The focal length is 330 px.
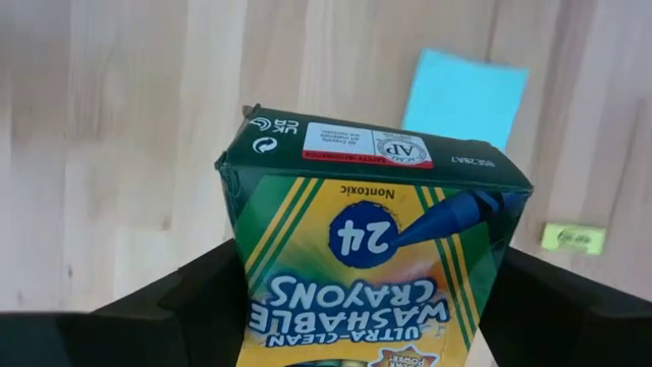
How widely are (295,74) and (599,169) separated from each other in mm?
247

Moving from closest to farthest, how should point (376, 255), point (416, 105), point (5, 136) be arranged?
point (376, 255) < point (416, 105) < point (5, 136)

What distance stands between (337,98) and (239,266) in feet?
0.646

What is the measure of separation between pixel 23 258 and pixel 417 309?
34.9 centimetres

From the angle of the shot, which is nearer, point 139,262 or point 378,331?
point 378,331

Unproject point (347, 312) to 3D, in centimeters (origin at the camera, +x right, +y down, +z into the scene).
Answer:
(0.5, 3.1, 8.1)

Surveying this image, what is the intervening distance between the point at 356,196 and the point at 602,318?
0.047 meters

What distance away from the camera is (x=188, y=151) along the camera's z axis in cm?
26.6

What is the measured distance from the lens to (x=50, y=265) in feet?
0.922

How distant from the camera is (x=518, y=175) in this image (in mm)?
74

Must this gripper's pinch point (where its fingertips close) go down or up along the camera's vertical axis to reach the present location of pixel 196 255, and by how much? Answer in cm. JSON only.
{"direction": "down", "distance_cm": 3.8}

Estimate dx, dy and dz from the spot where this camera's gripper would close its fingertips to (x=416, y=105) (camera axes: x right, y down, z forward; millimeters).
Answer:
(55, -79, 134)

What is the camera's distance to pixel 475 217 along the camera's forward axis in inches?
2.84

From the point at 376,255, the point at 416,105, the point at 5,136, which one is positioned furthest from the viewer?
the point at 5,136

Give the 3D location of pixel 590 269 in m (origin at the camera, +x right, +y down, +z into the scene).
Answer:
(0.210, 0.067, 0.261)

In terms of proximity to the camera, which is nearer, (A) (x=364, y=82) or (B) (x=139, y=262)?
(A) (x=364, y=82)

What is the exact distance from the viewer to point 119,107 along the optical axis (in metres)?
0.266

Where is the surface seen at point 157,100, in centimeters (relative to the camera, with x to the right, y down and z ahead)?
(-13.8, -6.9, 26.4)

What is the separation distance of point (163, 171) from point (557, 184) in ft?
1.034

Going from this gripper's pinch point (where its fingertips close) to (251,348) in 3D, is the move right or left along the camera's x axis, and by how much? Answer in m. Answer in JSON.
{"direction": "left", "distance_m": 0.030}

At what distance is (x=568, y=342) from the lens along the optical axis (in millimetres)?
61

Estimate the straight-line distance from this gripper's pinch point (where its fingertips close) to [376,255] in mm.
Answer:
35

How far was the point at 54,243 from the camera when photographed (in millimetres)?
279

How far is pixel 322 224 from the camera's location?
7.2 cm

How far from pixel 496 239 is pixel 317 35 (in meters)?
0.225

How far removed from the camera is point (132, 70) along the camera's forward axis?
10.32 inches

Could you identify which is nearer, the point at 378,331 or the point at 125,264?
the point at 378,331
